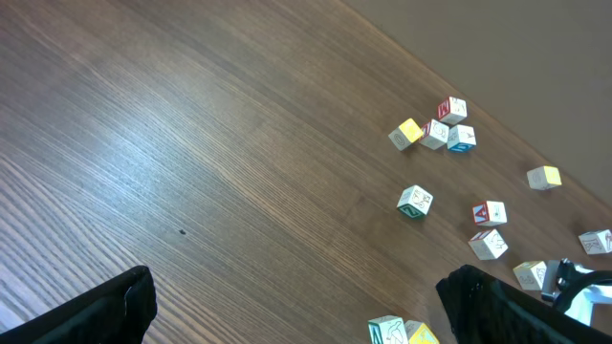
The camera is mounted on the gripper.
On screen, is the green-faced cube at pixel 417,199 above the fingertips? Yes.
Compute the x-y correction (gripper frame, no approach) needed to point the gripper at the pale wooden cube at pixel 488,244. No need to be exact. Right: 24 cm, down: 20 cm.
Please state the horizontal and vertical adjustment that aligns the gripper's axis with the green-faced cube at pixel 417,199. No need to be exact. Right: 15 cm, down: 14 cm.
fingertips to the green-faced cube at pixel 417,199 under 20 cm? No.
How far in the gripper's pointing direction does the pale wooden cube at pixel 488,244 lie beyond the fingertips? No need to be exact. About 26 cm.
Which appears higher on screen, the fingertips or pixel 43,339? The fingertips.
